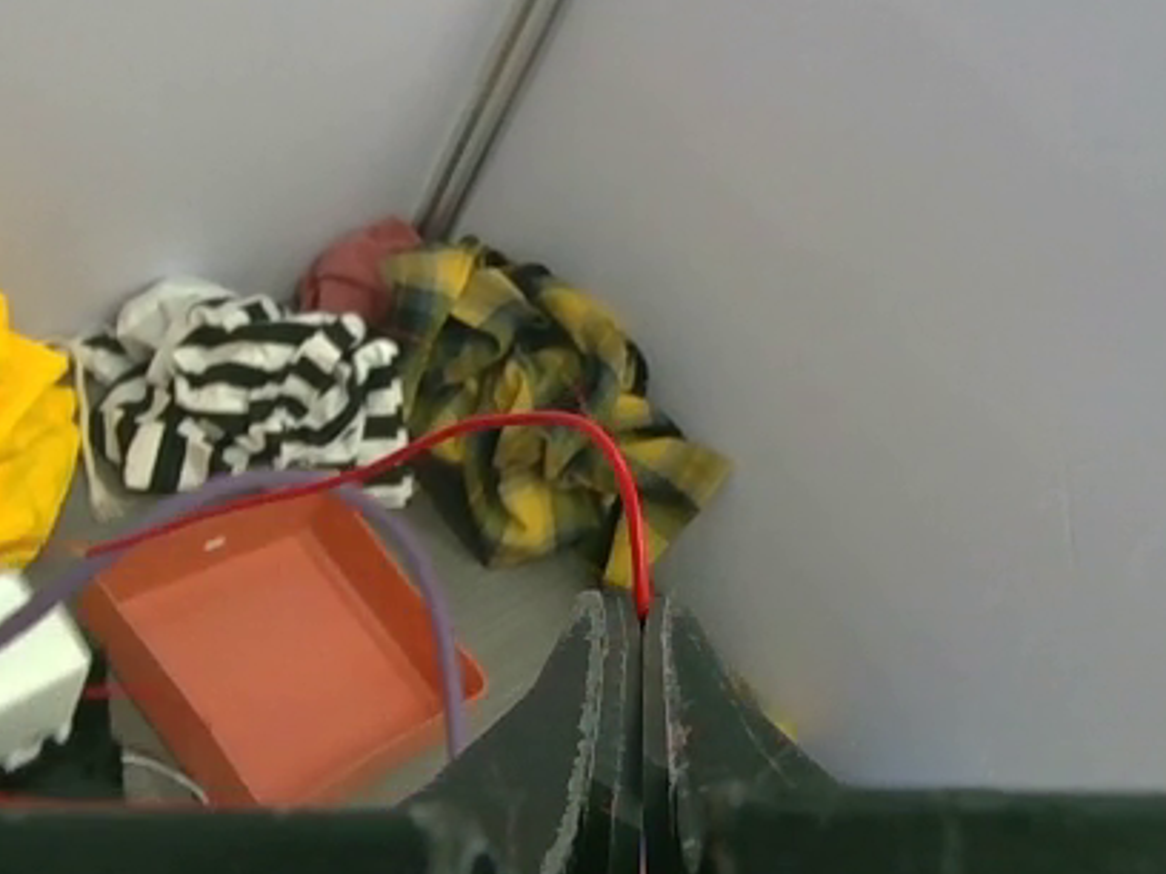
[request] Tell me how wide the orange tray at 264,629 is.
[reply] Somewhere near 196 millimetres.
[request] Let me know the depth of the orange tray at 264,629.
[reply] Looks like 777 millimetres.
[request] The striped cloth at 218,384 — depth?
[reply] The depth is 799 millimetres.
